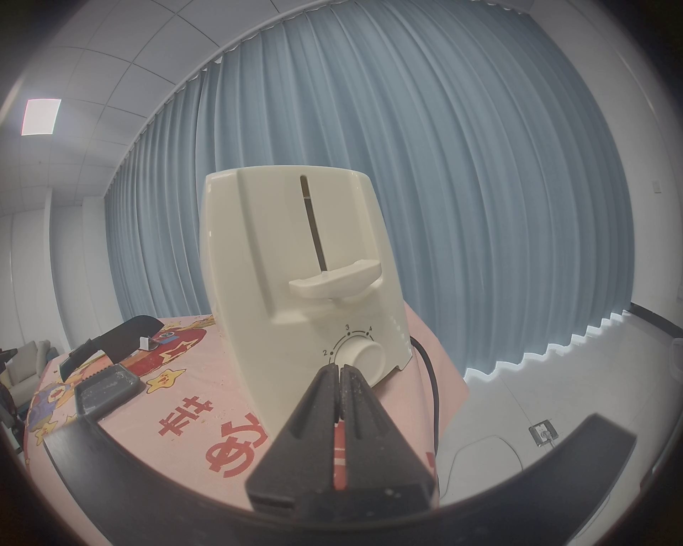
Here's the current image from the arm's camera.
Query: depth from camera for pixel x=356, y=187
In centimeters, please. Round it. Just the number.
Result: 12
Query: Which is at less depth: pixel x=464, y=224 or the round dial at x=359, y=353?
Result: round dial at x=359, y=353
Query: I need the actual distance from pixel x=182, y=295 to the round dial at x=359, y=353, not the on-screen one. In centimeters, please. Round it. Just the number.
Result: 180
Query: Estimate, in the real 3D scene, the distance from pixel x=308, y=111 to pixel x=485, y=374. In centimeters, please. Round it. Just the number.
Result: 179
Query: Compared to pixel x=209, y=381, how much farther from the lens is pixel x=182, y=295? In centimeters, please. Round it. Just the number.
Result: 111
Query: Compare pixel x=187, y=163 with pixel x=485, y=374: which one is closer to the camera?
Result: pixel x=485, y=374
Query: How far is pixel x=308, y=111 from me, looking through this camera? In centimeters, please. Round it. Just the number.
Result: 80
